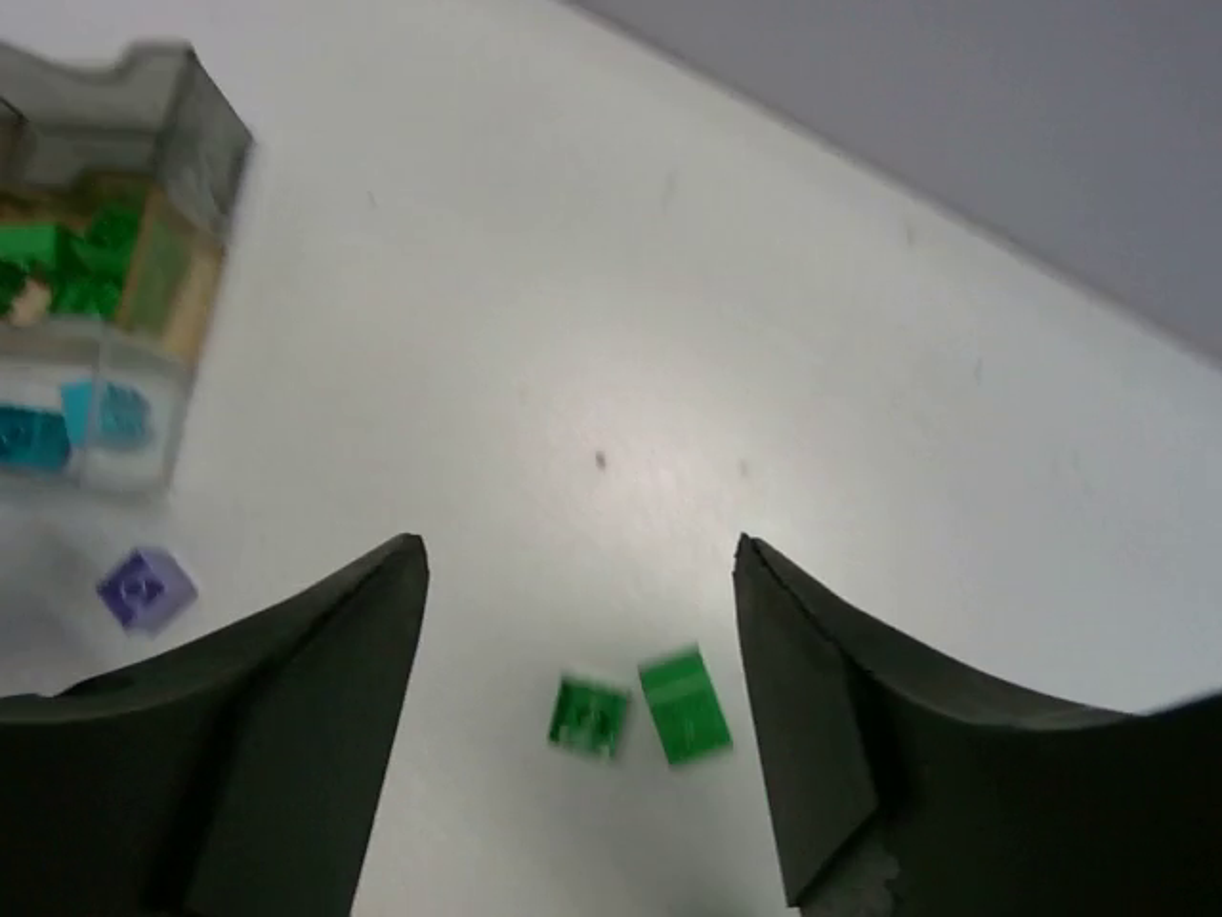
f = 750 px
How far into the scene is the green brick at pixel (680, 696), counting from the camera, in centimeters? ~34.8cm
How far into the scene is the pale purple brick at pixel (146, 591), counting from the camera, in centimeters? ~38.2cm
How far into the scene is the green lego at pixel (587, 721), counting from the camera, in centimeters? ~35.1cm
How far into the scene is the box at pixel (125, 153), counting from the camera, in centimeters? ~45.9cm
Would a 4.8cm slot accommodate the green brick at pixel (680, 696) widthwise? Yes
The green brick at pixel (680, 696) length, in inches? ~1.8in
